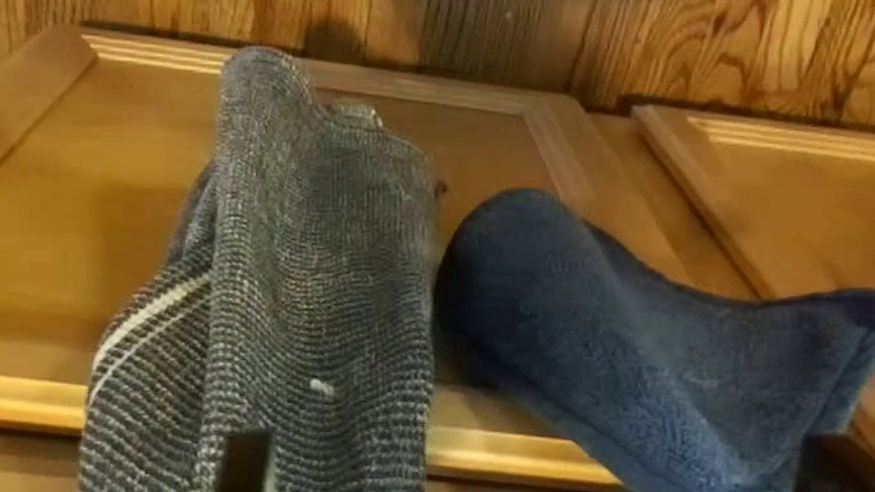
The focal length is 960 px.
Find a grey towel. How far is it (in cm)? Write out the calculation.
Position in the image: (268, 338)
Edge pixels: (119, 313), (429, 339)
Size in the image = sqrt((429 - 119)^2 + (339 - 313)^2) = 311 px
Physical size ≈ 11.4 cm
Depth = focal length * physical size / size in the image = 960 * 11.4 / 311 = 35.2 cm
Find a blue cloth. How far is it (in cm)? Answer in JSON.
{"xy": [570, 342], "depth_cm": 38.4}
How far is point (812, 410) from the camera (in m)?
0.367
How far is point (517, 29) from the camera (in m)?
0.976
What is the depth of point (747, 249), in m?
0.625
